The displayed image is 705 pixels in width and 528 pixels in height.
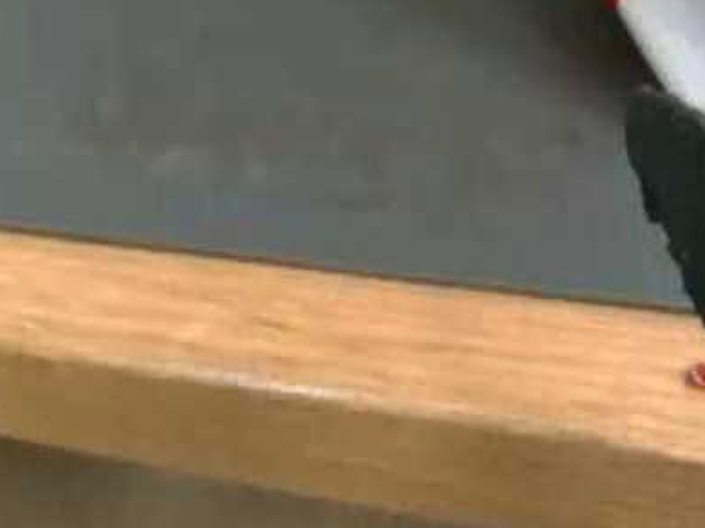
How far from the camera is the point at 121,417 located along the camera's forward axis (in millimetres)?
210

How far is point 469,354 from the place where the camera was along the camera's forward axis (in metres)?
0.212

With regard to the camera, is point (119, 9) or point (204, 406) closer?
point (204, 406)

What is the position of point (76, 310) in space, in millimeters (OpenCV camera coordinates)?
(-68, 9, 211)

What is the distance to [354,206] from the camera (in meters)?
0.239

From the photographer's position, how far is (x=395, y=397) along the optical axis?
0.204m

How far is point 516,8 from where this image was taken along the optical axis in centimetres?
31.1

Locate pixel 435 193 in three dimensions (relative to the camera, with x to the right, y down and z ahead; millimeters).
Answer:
(21, -15, 244)

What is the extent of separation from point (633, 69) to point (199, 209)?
5.56 inches

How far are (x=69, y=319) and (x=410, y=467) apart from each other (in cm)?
8.4

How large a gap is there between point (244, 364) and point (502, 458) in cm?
5.8

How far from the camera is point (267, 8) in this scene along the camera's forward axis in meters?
0.308

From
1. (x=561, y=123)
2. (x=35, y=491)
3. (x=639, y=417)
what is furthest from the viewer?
(x=35, y=491)

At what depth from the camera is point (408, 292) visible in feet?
0.727

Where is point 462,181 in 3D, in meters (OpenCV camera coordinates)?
(0.029, -0.018, 0.248)

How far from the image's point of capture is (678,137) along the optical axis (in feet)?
0.397

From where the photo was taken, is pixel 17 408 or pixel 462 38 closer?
pixel 17 408

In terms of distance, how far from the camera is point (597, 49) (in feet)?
0.962

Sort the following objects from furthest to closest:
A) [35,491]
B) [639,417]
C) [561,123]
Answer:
1. [35,491]
2. [561,123]
3. [639,417]

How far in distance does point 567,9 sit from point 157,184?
153 mm

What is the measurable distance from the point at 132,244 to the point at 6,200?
0.040 m

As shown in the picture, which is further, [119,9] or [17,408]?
[119,9]

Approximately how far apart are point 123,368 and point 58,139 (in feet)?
0.245
